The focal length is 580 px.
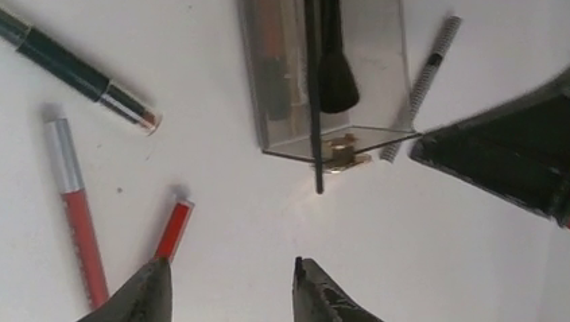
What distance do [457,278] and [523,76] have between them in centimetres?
18.8

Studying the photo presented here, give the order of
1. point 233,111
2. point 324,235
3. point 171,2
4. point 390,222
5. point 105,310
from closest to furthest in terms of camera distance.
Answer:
point 105,310, point 171,2, point 233,111, point 324,235, point 390,222

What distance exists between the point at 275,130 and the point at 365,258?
0.440 feet

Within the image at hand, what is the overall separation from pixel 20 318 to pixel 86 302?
0.124 ft

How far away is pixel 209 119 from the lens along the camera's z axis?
36.5cm

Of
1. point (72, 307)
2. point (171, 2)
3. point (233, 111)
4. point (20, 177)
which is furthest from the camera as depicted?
point (233, 111)

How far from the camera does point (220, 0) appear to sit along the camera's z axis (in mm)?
362

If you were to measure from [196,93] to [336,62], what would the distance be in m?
0.099

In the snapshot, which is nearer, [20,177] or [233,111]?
[20,177]

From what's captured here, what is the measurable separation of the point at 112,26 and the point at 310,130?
13.8cm

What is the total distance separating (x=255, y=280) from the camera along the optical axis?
0.394 meters

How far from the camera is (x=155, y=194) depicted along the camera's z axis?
1.143ft

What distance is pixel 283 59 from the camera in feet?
1.234

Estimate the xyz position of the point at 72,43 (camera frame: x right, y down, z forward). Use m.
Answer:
(-0.117, -0.064, 0.314)

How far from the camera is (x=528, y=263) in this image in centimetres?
56.8

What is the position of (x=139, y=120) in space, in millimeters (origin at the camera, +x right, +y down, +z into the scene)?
(-86, -23, 335)

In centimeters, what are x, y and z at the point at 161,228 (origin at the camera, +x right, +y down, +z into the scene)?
(-7.7, 4.2, 35.2)

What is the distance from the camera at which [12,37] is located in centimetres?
28.6

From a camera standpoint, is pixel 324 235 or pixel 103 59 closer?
pixel 103 59

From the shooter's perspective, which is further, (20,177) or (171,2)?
(171,2)

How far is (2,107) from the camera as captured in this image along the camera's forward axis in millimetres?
296

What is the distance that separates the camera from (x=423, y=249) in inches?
19.12

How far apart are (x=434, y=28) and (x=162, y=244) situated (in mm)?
273
